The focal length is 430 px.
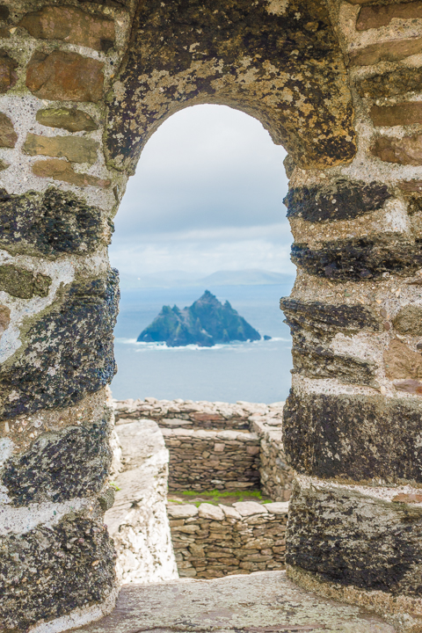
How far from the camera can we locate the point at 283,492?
20.4 ft

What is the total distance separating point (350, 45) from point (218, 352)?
2505 cm

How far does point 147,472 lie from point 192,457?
10.1 ft

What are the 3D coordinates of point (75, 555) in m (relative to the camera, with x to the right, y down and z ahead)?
(-0.41, 0.72, 1.29)

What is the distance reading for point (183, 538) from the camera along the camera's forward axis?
5.28m

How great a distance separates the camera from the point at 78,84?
1201 mm

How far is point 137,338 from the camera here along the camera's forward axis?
28422 mm

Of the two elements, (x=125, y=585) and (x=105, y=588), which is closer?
(x=105, y=588)

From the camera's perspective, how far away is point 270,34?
1292mm

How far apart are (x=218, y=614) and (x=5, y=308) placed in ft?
3.82

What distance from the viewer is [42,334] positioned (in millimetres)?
1219

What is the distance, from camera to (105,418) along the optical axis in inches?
54.3

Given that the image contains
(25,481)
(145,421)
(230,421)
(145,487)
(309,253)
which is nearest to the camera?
(25,481)

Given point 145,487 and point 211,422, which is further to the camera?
point 211,422

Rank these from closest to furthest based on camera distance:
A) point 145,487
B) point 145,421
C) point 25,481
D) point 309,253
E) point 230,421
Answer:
point 25,481, point 309,253, point 145,487, point 145,421, point 230,421

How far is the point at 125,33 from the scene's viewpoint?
1215 mm

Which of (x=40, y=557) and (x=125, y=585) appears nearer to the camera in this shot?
(x=40, y=557)

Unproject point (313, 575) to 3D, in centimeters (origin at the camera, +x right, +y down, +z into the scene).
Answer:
(36, 90, 149)

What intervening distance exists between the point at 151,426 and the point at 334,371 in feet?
16.2

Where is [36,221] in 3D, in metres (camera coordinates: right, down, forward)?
(-0.49, -0.27, 1.21)

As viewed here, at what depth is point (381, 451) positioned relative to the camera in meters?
1.37

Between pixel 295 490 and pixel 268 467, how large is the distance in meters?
5.52

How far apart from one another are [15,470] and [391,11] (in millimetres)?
1717
